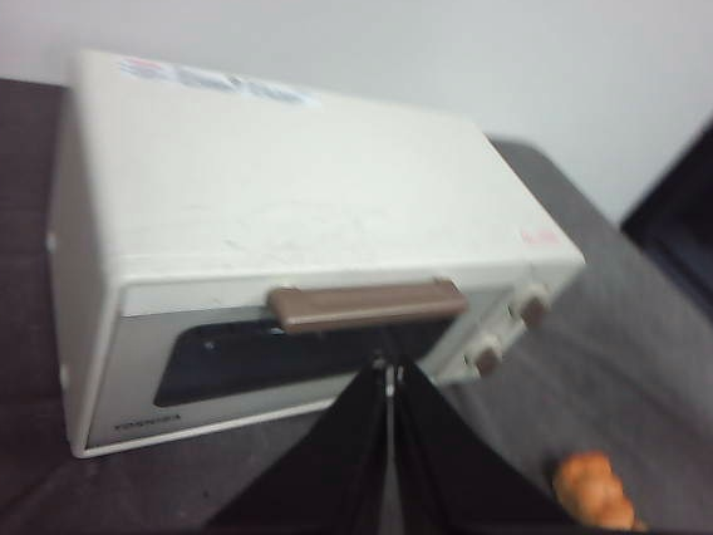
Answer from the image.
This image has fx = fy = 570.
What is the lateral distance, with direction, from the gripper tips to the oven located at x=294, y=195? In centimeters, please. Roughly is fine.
6 left
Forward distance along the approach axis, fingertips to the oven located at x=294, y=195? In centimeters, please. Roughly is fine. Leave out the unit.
25
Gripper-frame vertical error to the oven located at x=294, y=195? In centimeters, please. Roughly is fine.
3 down
